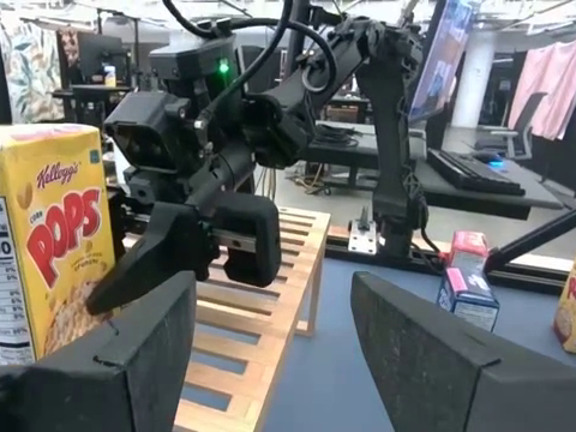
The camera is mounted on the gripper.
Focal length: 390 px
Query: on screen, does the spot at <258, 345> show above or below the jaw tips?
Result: Below
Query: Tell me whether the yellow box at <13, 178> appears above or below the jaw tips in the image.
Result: Above
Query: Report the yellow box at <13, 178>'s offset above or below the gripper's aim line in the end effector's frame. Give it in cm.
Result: 2 centimetres up
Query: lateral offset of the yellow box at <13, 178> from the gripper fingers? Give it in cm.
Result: 10 centimetres to the left
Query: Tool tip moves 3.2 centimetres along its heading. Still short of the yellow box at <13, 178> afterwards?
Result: Yes
